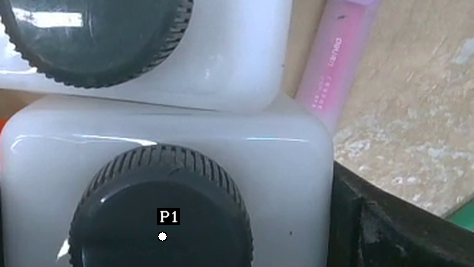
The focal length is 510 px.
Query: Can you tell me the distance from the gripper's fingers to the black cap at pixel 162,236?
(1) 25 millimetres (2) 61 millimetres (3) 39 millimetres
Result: 2
